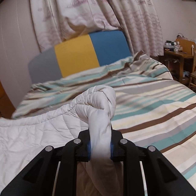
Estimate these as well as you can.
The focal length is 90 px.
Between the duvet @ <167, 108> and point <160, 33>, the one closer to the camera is the duvet @ <167, 108>.
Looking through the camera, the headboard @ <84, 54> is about 830 mm away.
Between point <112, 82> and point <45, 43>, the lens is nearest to point <112, 82>.
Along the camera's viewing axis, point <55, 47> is 796 mm out.
